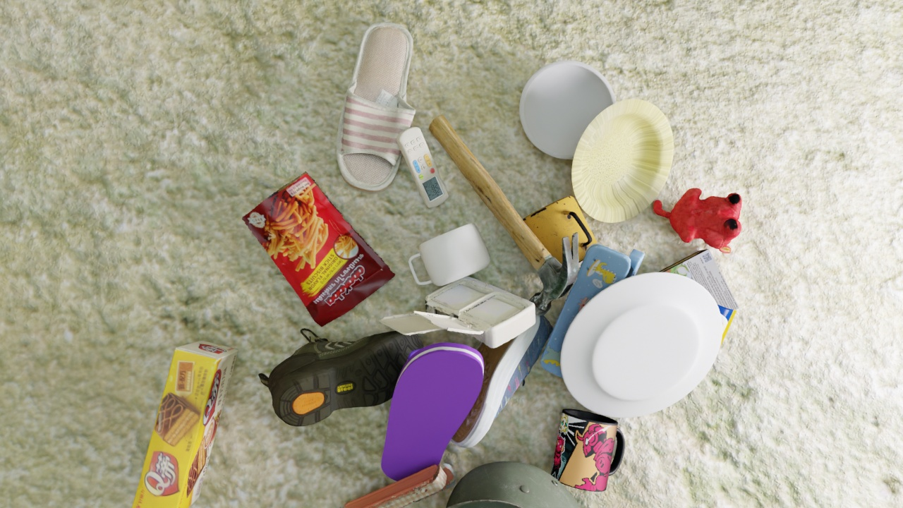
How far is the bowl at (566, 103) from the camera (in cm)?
99.4
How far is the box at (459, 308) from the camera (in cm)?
89.0
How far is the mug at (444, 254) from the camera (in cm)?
95.3
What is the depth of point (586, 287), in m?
0.90
